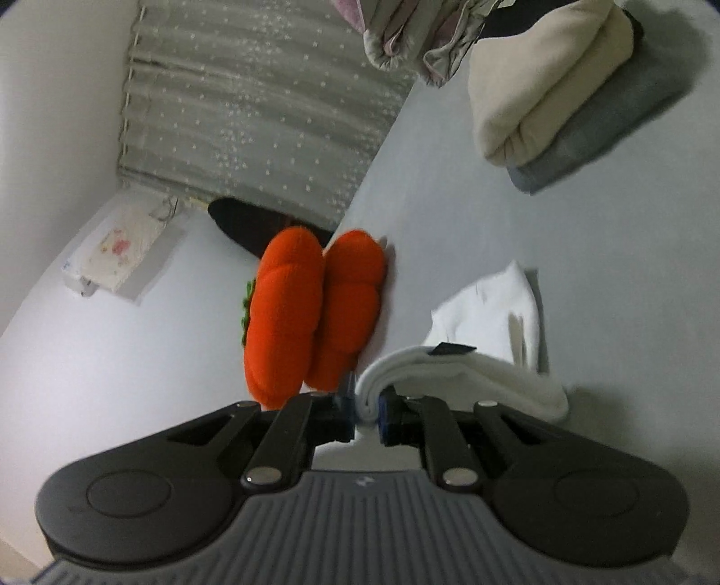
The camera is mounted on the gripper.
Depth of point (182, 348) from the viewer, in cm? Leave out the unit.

203.5

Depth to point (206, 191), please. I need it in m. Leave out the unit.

2.649

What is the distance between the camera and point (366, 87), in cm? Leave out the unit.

192.1

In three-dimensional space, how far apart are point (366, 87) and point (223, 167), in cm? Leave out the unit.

134.8

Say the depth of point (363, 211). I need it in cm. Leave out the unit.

112.8

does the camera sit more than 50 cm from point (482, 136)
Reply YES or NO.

NO

